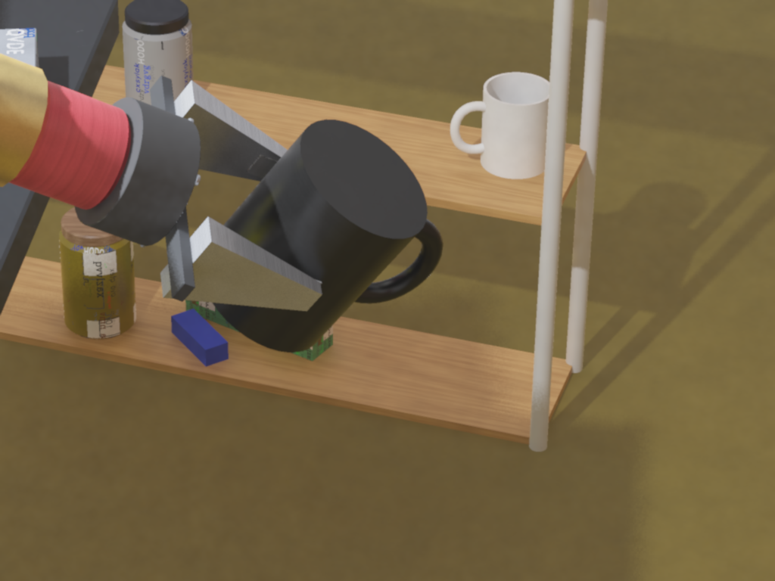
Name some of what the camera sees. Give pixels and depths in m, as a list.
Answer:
- mug (334, 230): 1.097 m

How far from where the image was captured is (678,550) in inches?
104.82

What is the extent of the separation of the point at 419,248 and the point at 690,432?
0.479 meters

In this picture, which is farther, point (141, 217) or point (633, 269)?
point (633, 269)

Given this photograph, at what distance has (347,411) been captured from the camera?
2.860 meters

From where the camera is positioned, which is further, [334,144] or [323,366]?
[323,366]

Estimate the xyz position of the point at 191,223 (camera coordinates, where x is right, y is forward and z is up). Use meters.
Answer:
(-0.245, 3.191, 0.083)

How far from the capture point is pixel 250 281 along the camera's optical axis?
1.092 meters

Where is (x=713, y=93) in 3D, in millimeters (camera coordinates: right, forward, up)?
(445, 3496, 269)

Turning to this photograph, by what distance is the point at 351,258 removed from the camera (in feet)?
3.632

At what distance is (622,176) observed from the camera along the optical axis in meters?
3.304

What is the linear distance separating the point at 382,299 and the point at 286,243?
0.091 meters

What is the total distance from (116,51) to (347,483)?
3.406 ft

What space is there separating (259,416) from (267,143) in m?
1.715

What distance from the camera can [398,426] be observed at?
283.9 centimetres

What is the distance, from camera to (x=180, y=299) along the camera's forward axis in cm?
106.8

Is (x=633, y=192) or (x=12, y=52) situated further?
(x=633, y=192)

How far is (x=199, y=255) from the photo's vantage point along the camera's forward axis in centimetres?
107.0
